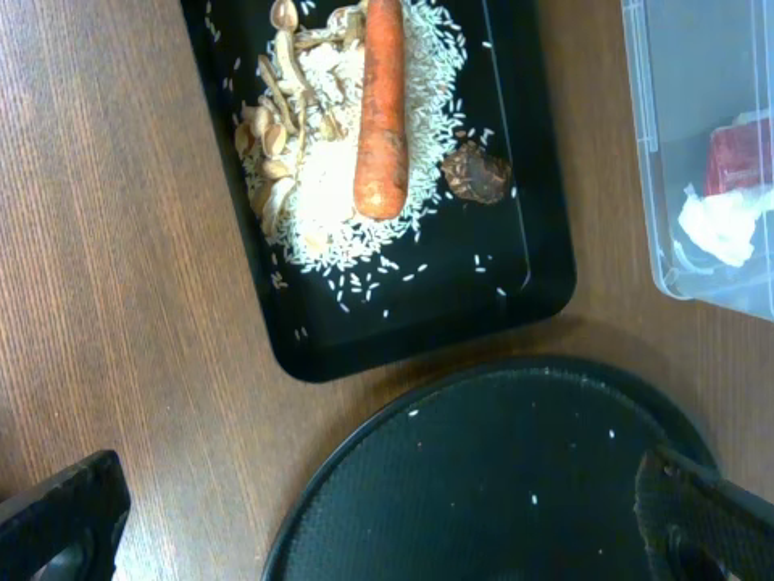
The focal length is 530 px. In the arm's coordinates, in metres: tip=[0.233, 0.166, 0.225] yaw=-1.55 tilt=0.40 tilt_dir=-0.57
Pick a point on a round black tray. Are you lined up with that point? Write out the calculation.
Round black tray: at (515, 483)
Going straight down, the gripper lands at: (297, 298)
Gap right in the picture ≈ 0.152 m
Gap up in the picture ≈ -0.136 m
Picture right, in the arm's axes = (cos(yaw), sin(yaw)) = (cos(-1.55), sin(-1.55)) = (0.021, -1.000)
Picture up, in the arm's axes = (-sin(yaw), cos(yaw)) = (1.000, 0.021)
Move = gap right * picture right + gap up * picture up = 0.152 * (0.021, -1.000) + (-0.136) * (1.000, 0.021) = (-0.133, -0.155) m
Goal = tip + move = (0.233, 0.166) + (-0.133, -0.155) = (0.100, 0.011) m
Distance to move = sqrt((-0.133)^2 + (-0.155)^2) = 0.204 m
Lined up (within 0.02 m)? 0.204 >= 0.02, so no
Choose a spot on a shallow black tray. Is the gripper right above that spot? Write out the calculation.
Shallow black tray: at (545, 276)
Going straight down, the gripper lands at: (297, 298)
Gap right in the picture ≈ 0.160 m
Gap up in the picture ≈ 0.013 m
Picture right, in the arm's axes = (cos(yaw), sin(yaw)) = (cos(-1.55), sin(-1.55)) = (0.021, -1.000)
Picture up, in the arm's axes = (-sin(yaw), cos(yaw)) = (1.000, 0.021)
Move = gap right * picture right + gap up * picture up = 0.160 * (0.021, -1.000) + 0.013 * (1.000, 0.021) = (0.016, -0.160) m
Goal = tip + move = (0.233, 0.166) + (0.016, -0.160) = (0.249, 0.006) m
Distance to move = sqrt(0.016^2 + (-0.160)^2) = 0.161 m
Lined up (within 0.02 m)? 0.161 >= 0.02, so no
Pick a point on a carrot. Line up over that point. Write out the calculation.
Carrot: at (382, 112)
Going straight down, the gripper lands at: (297, 298)
Gap right in the picture ≈ 0.043 m
Gap up in the picture ≈ 0.104 m
Picture right, in the arm's axes = (cos(yaw), sin(yaw)) = (cos(-1.55), sin(-1.55)) = (0.021, -1.000)
Picture up, in the arm's axes = (-sin(yaw), cos(yaw)) = (1.000, 0.021)
Move = gap right * picture right + gap up * picture up = 0.043 * (0.021, -1.000) + 0.104 * (1.000, 0.021) = (0.105, -0.041) m
Goal = tip + move = (0.233, 0.166) + (0.105, -0.041) = (0.338, 0.125) m
Distance to move = sqrt(0.105^2 + (-0.041)^2) = 0.113 m
Lined up before moving (within 0.02 m)? 0.113 >= 0.02, so no
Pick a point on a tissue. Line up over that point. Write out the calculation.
Tissue: at (732, 225)
Going straight down, the gripper lands at: (297, 298)
Gap right in the picture ≈ 0.264 m
Gap up in the picture ≈ 0.049 m
Picture right, in the arm's axes = (cos(yaw), sin(yaw)) = (cos(-1.55), sin(-1.55)) = (0.021, -1.000)
Picture up, in the arm's axes = (-sin(yaw), cos(yaw)) = (1.000, 0.021)
Move = gap right * picture right + gap up * picture up = 0.264 * (0.021, -1.000) + 0.049 * (1.000, 0.021) = (0.055, -0.263) m
Goal = tip + move = (0.233, 0.166) + (0.055, -0.263) = (0.288, -0.097) m
Distance to move = sqrt(0.055^2 + (-0.263)^2) = 0.269 m
Lined up before moving (within 0.02 m)? 0.269 >= 0.02, so no
